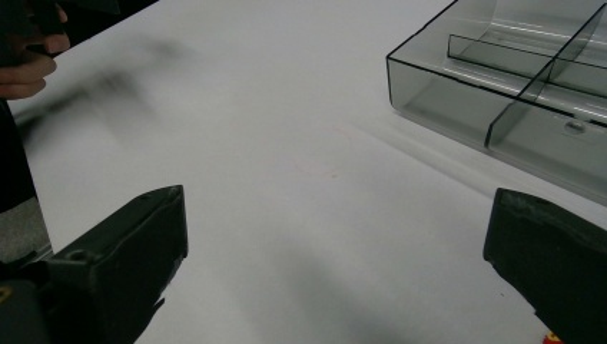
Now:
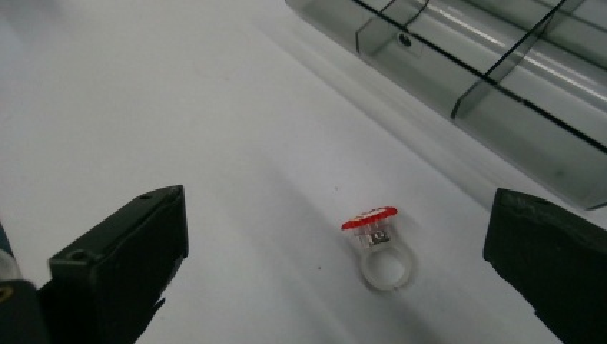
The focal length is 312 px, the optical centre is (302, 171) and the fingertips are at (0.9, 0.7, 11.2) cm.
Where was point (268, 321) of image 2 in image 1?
out of view
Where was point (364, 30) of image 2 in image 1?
[500, 119]
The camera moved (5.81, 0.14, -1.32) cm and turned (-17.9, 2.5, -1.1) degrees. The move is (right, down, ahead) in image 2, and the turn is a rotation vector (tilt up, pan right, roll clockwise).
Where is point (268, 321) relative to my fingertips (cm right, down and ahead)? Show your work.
In image 1: out of view, so can't triangulate
Depth by eye ≈ 13.6 cm
Right of the camera = (x - centre x) × depth / focal length = (268 - 302) × 13.6 / 312 = -1.5 cm
Down from the camera = (y - centre y) × depth / focal length = (321 - 171) × 13.6 / 312 = 6.5 cm
From the fingertips = (right, down, depth) - fingertips = (-1.5, 6.5, 13.6) - (0.9, 0.7, 11.2) = (-2.4, 5.8, 2.4) cm
Would the fingertips close on that exact spot? no
